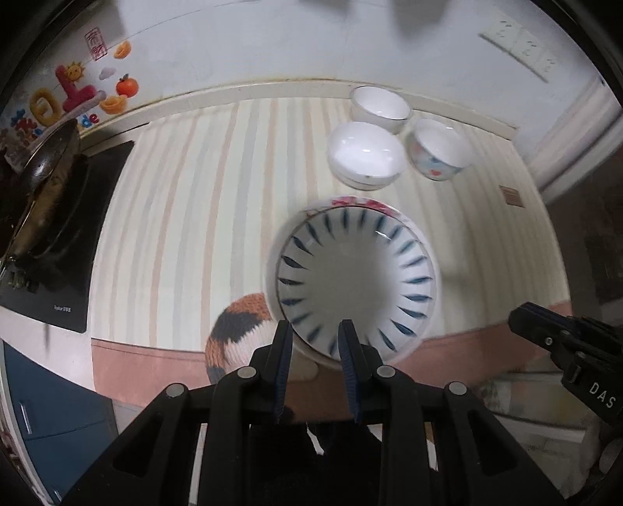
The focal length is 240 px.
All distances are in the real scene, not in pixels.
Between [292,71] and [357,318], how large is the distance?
476mm

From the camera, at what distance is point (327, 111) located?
1.370 ft

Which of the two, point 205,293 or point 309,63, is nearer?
point 205,293

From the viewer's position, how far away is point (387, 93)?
37.8 centimetres

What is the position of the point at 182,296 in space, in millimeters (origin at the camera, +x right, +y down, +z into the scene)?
(-183, 43, 291)

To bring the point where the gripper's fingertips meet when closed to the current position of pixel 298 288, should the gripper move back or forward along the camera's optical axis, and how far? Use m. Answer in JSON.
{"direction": "forward", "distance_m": 0.153}

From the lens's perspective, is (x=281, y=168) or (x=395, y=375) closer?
(x=395, y=375)

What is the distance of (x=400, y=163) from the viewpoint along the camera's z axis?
341 millimetres

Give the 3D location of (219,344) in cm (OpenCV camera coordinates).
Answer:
(-12.3, 10.2, 27.8)

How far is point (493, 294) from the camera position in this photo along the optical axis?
1.101 feet

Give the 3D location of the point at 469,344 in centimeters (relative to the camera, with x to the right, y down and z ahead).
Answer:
(24.2, 12.6, 30.8)

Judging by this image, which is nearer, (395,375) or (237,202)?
(395,375)

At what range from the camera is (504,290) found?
1.116 feet

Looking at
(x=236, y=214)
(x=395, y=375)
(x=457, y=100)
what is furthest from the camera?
(x=457, y=100)

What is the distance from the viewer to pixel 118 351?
0.252 m

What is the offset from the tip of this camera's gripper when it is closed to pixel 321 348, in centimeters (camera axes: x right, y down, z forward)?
(0.6, 5.8, 12.2)

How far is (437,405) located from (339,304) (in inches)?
9.20

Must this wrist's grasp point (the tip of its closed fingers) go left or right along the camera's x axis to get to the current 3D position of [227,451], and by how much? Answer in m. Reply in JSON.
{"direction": "left", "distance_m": 0.021}

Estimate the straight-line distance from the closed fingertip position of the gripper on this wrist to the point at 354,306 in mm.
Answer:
171

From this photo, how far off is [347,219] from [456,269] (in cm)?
19.9

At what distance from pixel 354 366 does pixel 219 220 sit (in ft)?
1.023

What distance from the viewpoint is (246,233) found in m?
0.325

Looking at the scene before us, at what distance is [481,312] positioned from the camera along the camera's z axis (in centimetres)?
32.4

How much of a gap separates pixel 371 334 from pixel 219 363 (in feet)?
0.637

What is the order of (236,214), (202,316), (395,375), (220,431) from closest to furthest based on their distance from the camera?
(220,431)
(395,375)
(202,316)
(236,214)

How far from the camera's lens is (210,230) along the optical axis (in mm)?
322

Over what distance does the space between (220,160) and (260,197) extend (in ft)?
0.372
